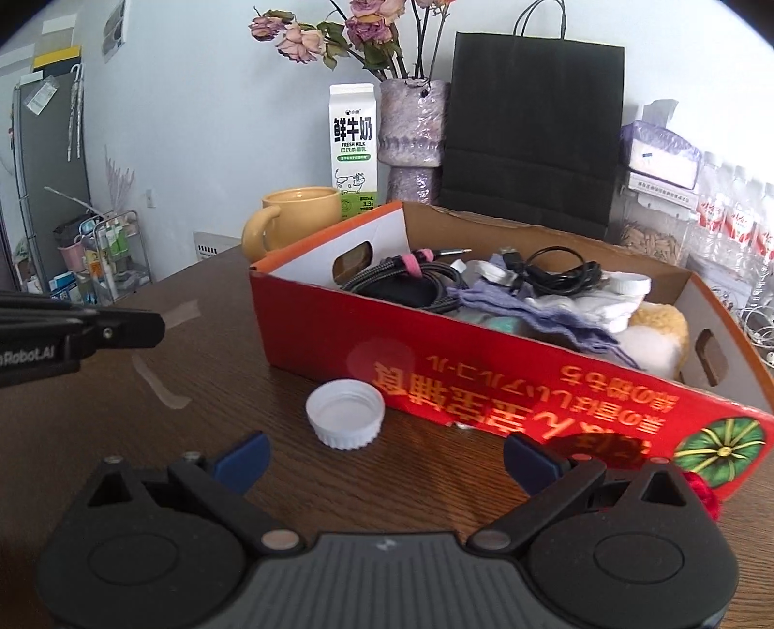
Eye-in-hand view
[request] Does nudging the tape strip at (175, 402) toward the right edge of the picture mean closing in on the white ribbed plastic lid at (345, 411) sideways?
[reply] yes
[request] If you packed items into a bag while scanning the picture left to right, would the white ribbed plastic lid go in after the tape strip?
[reply] yes
